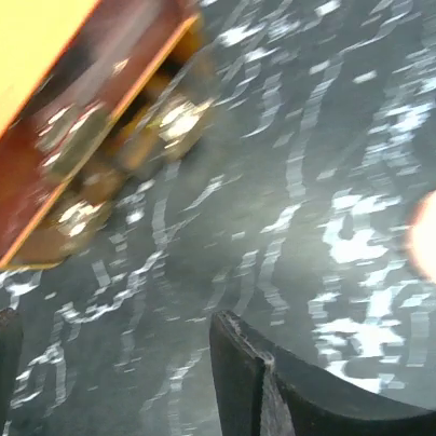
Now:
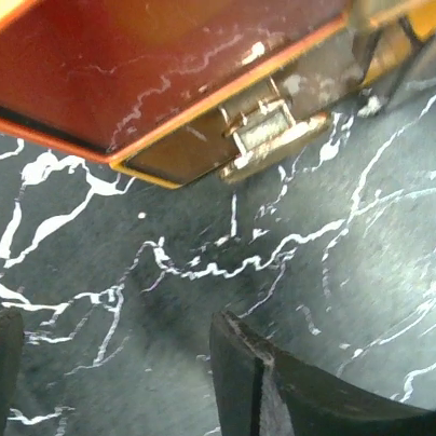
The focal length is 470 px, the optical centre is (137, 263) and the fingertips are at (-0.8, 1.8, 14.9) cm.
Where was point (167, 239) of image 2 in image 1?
[72, 303]
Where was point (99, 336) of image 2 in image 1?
[57, 381]
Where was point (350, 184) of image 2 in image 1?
[156, 228]
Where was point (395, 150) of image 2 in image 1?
[170, 200]
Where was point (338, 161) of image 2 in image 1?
[144, 219]
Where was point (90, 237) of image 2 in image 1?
[26, 323]
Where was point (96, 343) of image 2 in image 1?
[56, 387]
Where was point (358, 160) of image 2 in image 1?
[154, 214]
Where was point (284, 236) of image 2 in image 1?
[132, 273]
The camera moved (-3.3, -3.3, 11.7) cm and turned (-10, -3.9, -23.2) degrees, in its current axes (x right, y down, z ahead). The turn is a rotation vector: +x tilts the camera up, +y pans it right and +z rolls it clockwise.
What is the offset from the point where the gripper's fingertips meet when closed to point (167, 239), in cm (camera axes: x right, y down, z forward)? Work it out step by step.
Match in image 1: (72, 303)
Lens distortion: small
With the camera's turn undone = (72, 303) rotated by (10, 3.9, 23.2) degrees = (109, 201)
Parallax in x = 109 − 167 = -58 px
Pixels from centre = 109 − 137 = -28 px
Depth = (focal length × move right − pixels from centre × move ahead) / parallax = (470 × (-3.3) − (-28) × 11.7) / (-58) = (-1551 − (-327.6)) / (-58) = -1223.4 / (-58) = 21.1 cm
Right of the camera = (x − centre x) × depth / focal length = (167 − 137) × 21.1 / 470 = 1.3 cm
Down from the camera = (y − centre y) × depth / focal length = (239 − 263) × 21.1 / 470 = -1.1 cm
From the fingertips = (right, down, depth) − fingertips = (1.3, -1.1, 21.1) − (-0.8, 1.8, 14.9) = (2.1, -2.9, 6.2) cm
Between the fingers? no
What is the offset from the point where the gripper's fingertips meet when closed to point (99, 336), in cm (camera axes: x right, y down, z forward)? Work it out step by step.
Match in image 1: (57, 381)
Lens distortion: small
With the camera's turn undone = (57, 381) rotated by (10, 3.9, 23.2) degrees = (68, 265)
Parallax in y = 265 − 336 = -71 px
Pixels from centre = 265 − 263 = 2 px
Depth = (focal length × move down − pixels from centre × move ahead) / parallax = (470 × (-3.3) − 2 × 11.7) / (-71) = (-1551 − 23.4) / (-71) = -1574.4 / (-71) = 22.2 cm
Right of the camera = (x − centre x) × depth / focal length = (99 − 137) × 22.2 / 470 = -1.8 cm
Down from the camera = (y − centre y) × depth / focal length = (336 − 263) × 22.2 / 470 = 3.4 cm
From the fingertips = (right, down, depth) − fingertips = (-1.8, 3.4, 22.2) − (-0.8, 1.8, 14.9) = (-1.0, 1.6, 7.3) cm
Between the fingers? no
